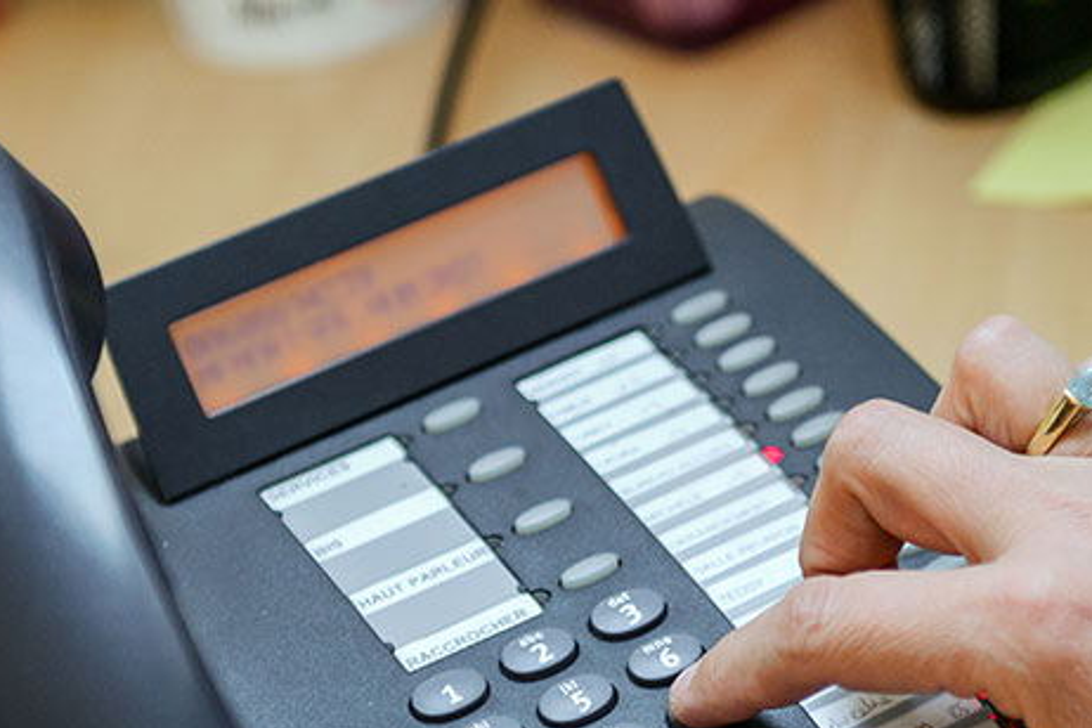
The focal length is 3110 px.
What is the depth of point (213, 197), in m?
0.86
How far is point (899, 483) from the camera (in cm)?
56.9
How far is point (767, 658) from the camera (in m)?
0.56
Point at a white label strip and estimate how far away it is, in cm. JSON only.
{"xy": [736, 535], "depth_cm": 60.6}
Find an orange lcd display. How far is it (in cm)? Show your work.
Location: (398, 282)
Edges: (185, 372), (611, 192)
Size in pixels = sqrt((611 - 185)**2 + (372 - 192)**2) = 462 px
Actual size ~ 9.7 cm
Distance = focal length * actual size / size in pixels = 3110 * 9.7 / 462 = 65.3 cm
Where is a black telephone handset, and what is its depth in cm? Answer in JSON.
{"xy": [15, 549], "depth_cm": 50.4}
